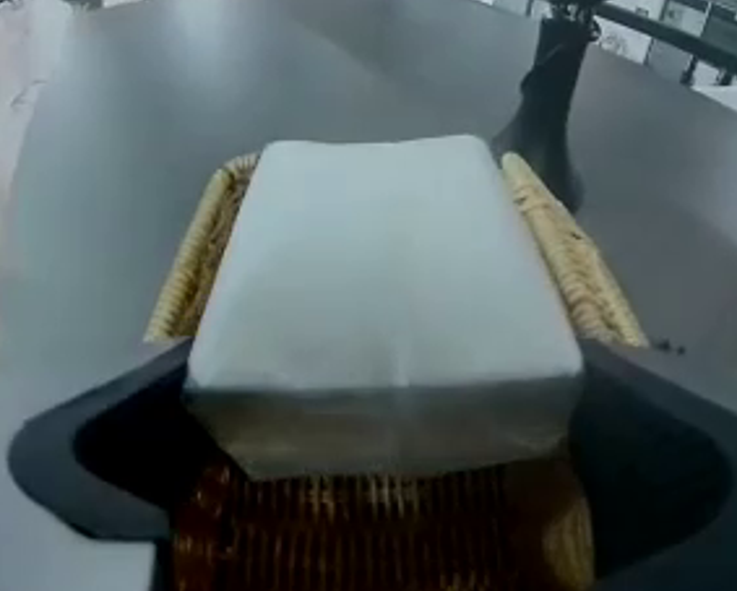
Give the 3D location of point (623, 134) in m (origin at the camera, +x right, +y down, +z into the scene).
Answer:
(0.279, -0.158, 0.353)

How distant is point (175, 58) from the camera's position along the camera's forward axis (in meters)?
0.46

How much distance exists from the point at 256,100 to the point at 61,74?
0.35m

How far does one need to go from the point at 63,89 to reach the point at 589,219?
0.63m

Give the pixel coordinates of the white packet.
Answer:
(384,261)

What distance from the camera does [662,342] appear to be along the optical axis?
0.22 metres

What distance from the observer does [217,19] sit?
557 mm

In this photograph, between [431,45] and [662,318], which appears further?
[431,45]

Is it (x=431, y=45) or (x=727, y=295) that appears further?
(x=431, y=45)

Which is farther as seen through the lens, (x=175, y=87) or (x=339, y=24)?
(x=339, y=24)

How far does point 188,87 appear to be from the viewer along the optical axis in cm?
40.1

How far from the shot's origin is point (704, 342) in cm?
21.5

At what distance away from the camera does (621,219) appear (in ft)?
0.92

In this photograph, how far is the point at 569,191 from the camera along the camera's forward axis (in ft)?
0.98

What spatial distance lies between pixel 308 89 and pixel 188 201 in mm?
204

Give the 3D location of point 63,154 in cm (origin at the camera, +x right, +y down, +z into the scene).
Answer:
(-30.6, -11.7, 32.3)

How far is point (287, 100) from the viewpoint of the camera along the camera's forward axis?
0.38 metres

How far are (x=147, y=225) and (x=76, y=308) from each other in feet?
0.26
